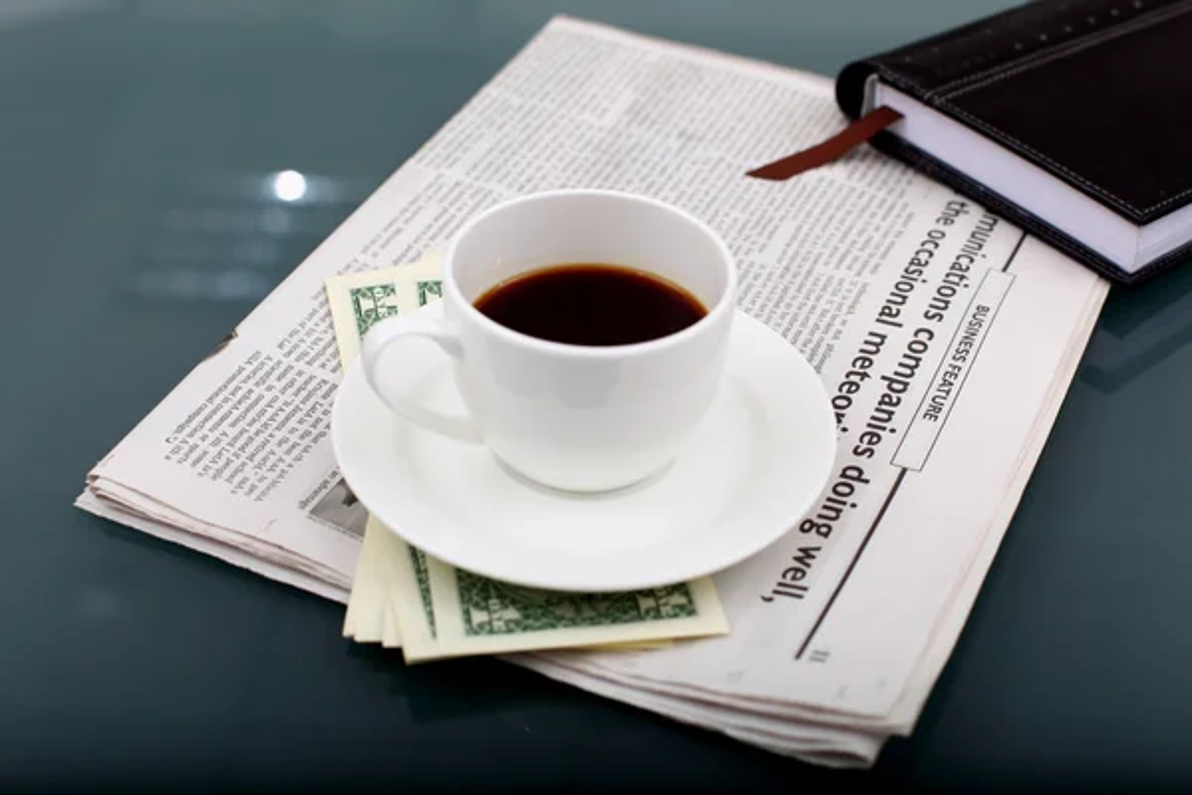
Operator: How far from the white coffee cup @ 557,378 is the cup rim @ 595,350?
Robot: 0.5 inches
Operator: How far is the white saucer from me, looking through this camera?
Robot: 18.2 inches
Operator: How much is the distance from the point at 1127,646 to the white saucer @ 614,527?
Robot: 5.1 inches
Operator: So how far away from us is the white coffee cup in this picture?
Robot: 17.3 inches
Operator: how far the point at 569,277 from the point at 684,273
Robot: 1.2 inches
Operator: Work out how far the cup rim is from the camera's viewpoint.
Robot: 17.1 inches
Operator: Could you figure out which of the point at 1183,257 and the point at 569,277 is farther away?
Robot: the point at 1183,257
